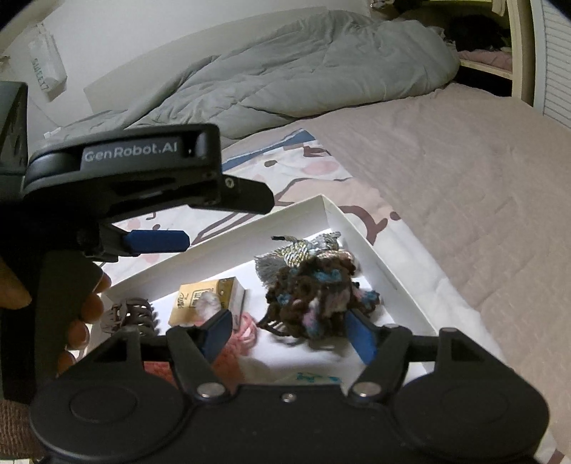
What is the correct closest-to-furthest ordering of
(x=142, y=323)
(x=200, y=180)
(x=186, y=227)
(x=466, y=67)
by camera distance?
(x=200, y=180) < (x=142, y=323) < (x=186, y=227) < (x=466, y=67)

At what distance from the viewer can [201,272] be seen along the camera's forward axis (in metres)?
0.313

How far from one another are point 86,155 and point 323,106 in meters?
0.717

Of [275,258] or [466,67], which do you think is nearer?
[275,258]

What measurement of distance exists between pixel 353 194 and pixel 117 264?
40.5 cm

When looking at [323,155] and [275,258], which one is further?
[323,155]

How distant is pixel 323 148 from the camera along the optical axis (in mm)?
473

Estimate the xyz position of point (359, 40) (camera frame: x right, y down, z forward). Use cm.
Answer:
(24.0, -73.7, 70.8)

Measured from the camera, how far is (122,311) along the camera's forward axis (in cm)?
24.7

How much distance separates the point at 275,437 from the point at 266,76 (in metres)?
0.848

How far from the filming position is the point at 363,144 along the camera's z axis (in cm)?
49.5

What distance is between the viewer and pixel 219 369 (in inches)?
7.45

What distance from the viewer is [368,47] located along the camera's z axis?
0.682 m

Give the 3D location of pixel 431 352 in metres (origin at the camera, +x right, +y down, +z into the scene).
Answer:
(0.049, 0.037, 0.079)

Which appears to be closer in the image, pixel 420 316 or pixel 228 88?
pixel 420 316

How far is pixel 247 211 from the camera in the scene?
0.139 meters

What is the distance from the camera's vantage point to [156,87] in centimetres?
81.5

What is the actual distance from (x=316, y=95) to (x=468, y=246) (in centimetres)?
58.3

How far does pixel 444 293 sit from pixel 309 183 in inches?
9.68

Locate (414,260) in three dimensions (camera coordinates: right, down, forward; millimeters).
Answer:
(121, 13, 243)

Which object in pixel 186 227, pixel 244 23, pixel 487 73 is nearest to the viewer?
pixel 186 227

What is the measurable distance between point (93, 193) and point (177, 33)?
1.224 metres

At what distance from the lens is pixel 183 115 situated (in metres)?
0.664
